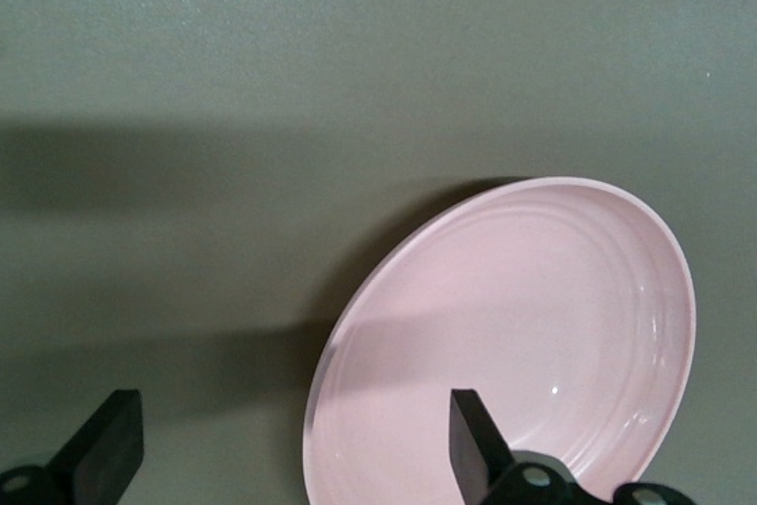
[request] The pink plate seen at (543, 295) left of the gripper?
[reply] no
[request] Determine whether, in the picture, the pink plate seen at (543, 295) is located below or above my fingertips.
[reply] above
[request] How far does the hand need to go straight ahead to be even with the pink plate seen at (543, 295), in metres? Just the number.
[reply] 0.078
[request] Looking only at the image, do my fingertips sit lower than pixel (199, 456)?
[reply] no
